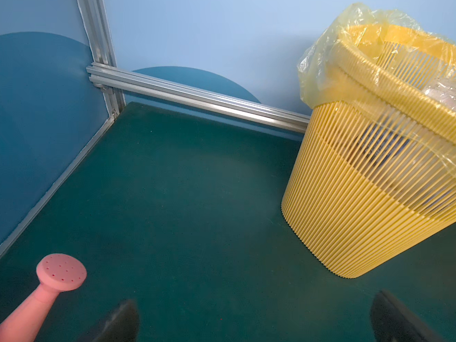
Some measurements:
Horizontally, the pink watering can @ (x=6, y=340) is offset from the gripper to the left.
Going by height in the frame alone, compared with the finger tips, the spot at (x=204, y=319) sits lower.
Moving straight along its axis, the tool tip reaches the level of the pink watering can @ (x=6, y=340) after 6.3 centimetres.
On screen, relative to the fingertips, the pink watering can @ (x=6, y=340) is lower.
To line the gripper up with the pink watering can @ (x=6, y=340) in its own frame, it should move 21.8 centimetres left and 13.0 centimetres down.
